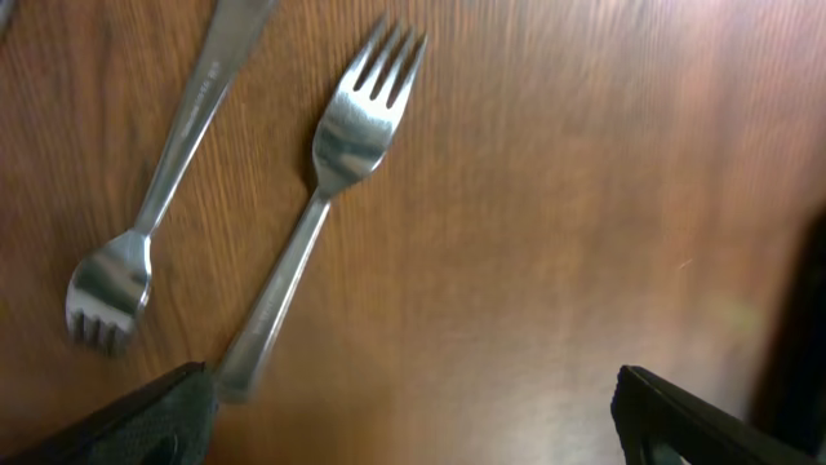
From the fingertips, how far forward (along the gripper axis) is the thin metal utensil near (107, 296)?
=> approx. 7.8 centimeters
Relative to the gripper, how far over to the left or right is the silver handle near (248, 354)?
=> 7.7 centimeters left
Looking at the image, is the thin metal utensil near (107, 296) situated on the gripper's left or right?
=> left
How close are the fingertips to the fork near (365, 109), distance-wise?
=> approx. 11.0 centimeters
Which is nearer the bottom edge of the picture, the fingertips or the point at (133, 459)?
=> the point at (133, 459)
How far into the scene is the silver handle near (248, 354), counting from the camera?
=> approx. 19.8 centimeters
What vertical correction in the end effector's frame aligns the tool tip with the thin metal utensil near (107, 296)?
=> 2.9 centimeters down
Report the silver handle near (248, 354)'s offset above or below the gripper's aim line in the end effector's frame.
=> 6.4 centimeters down
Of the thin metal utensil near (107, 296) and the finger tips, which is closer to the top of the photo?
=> the thin metal utensil near (107, 296)
